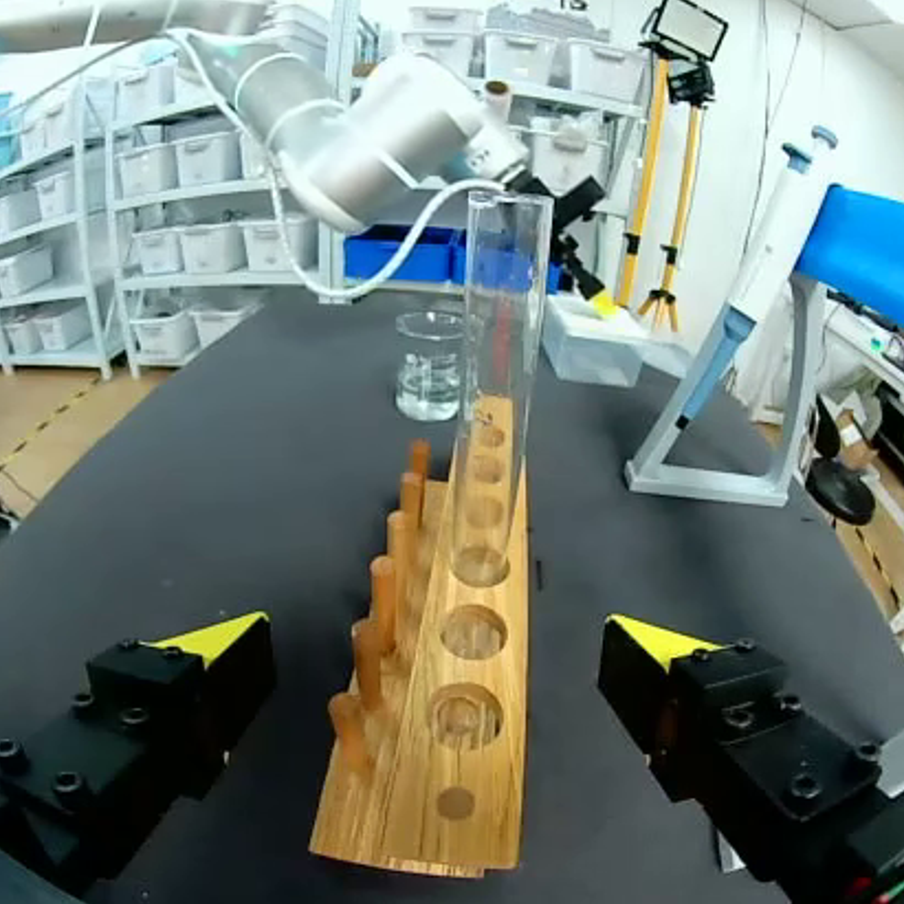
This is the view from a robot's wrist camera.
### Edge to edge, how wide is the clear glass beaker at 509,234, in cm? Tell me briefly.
About 1.8 centimetres.

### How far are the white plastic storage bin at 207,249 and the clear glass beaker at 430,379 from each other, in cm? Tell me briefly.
I'd say 186.2 centimetres.

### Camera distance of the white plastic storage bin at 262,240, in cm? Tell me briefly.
Around 167.9 centimetres.

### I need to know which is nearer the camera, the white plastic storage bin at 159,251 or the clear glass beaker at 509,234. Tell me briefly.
The clear glass beaker is closer to the camera.

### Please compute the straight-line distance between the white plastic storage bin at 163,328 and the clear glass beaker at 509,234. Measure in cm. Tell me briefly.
The distance is about 233.3 centimetres.

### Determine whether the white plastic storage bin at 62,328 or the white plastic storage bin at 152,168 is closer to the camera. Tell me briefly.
The white plastic storage bin at 152,168 is closer to the camera.

